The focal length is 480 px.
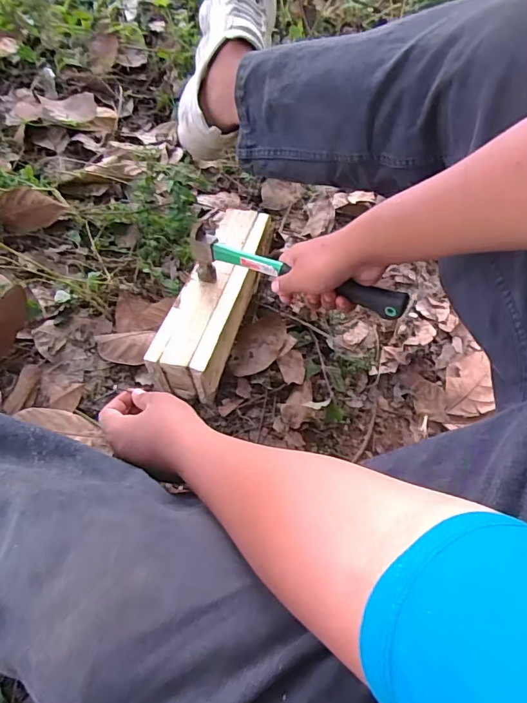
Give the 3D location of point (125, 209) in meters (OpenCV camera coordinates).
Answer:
(-0.213, -0.218, 0.747)

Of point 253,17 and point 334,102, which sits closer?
point 334,102

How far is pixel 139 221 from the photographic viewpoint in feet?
2.454

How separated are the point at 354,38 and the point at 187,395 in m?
0.445

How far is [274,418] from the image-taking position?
0.624m

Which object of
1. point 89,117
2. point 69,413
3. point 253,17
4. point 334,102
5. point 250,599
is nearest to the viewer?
point 250,599

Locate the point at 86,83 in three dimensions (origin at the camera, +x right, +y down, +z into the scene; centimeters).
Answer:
(-33.9, -51.2, 92.4)

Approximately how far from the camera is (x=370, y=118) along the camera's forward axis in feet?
1.609

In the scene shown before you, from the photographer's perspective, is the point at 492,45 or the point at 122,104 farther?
the point at 122,104

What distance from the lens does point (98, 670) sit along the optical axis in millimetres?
251

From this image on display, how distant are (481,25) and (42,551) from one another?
518 mm

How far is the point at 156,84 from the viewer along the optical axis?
3.263 ft

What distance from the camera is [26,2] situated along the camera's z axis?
110.2 centimetres

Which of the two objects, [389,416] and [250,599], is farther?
[389,416]

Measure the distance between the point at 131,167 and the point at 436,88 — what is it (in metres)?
0.517

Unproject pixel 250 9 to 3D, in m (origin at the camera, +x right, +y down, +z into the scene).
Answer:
(-0.018, -0.470, 0.665)

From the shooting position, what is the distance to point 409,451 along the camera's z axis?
14.75 inches

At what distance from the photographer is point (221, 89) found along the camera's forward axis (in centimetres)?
67.3

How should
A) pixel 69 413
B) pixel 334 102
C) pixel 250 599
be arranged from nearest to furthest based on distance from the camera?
pixel 250 599
pixel 334 102
pixel 69 413

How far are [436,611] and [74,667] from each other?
0.657 feet

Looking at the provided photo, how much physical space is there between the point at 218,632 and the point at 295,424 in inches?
14.52

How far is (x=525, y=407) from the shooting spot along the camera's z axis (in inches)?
13.39

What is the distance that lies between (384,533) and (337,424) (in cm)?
41.9
